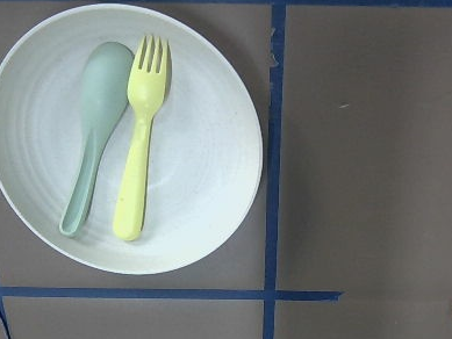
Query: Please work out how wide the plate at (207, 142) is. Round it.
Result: 20 cm
